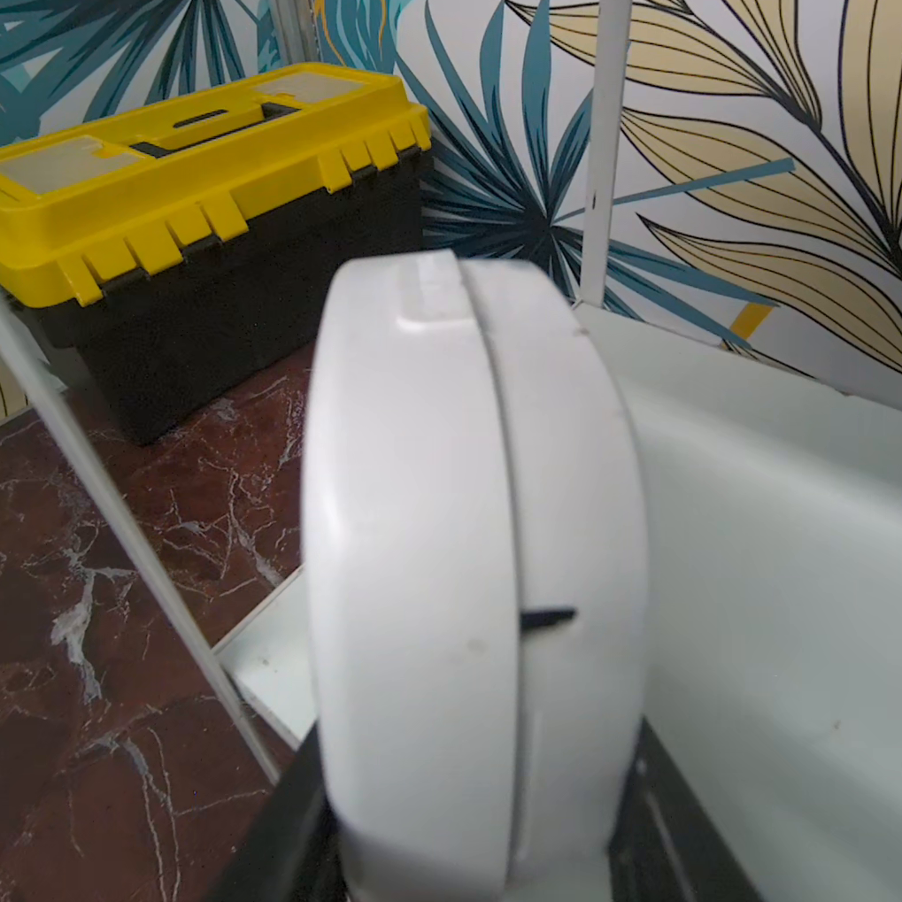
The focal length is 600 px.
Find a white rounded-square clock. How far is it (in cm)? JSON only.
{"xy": [469, 558], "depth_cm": 6.2}
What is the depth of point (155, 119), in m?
0.48
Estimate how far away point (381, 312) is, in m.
0.08
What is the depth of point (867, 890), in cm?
11.5
